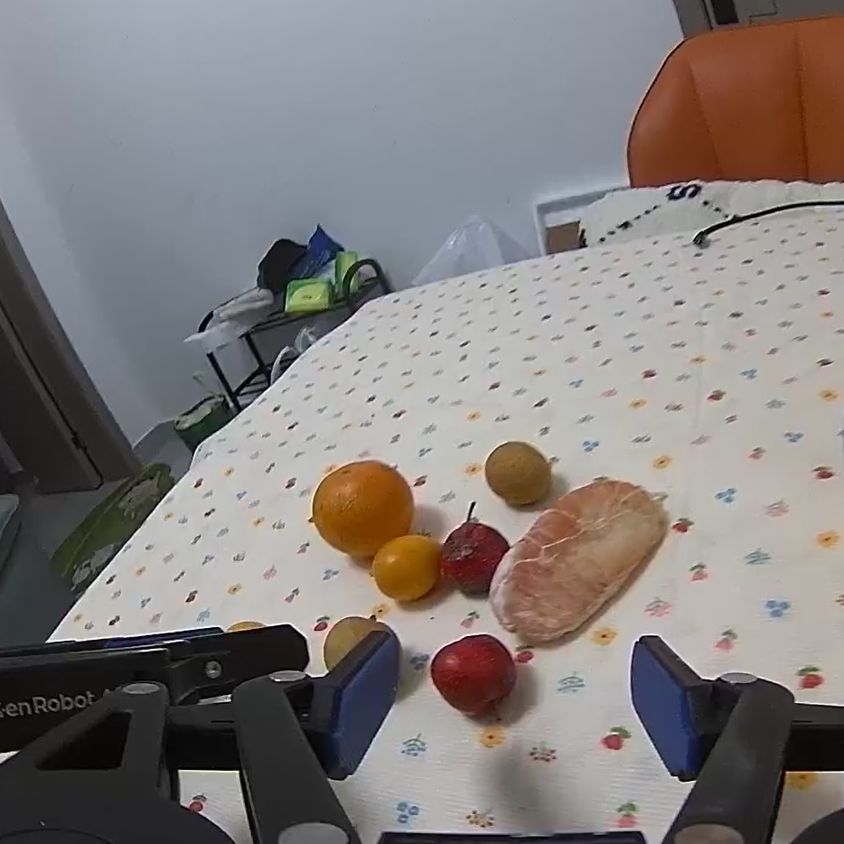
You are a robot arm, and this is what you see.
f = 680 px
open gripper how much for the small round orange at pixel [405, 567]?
2.5 centimeters
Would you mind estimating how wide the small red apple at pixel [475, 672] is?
2.3 centimeters
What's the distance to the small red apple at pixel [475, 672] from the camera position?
18.6 centimeters
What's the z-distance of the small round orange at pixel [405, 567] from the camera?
24.0 centimeters
